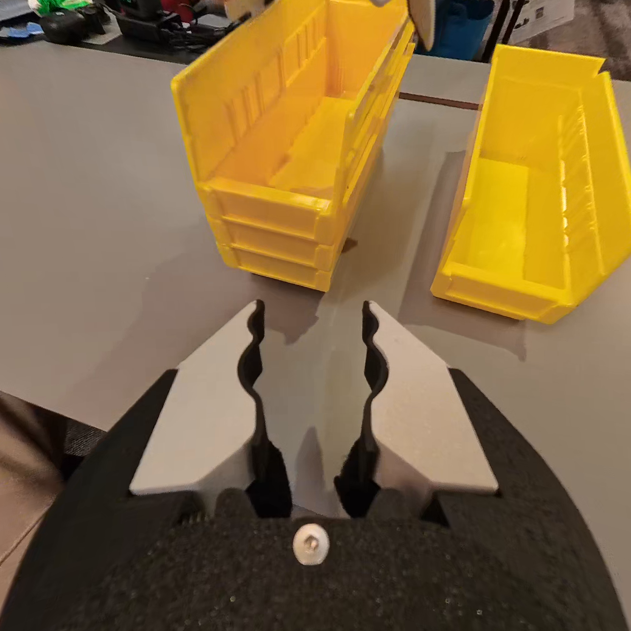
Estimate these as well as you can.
Identify whichever of the point at x=227, y=308 and the point at x=430, y=109 lies farther from the camera. -> The point at x=430, y=109
Checking: how far is the point at x=144, y=485 from my camera right now in m? -> About 0.060 metres
How much distance lies between the point at x=108, y=325 and the point at x=491, y=334, point to point in m? -> About 0.337 metres
I need to know: is the point at x=427, y=141 nearer the camera than the point at x=138, y=42 is? True or false? -> True
What's the range from the camera to the point at x=108, y=325 in m? -> About 0.270 metres
Camera distance of the point at x=491, y=334 in m? -> About 0.265 metres
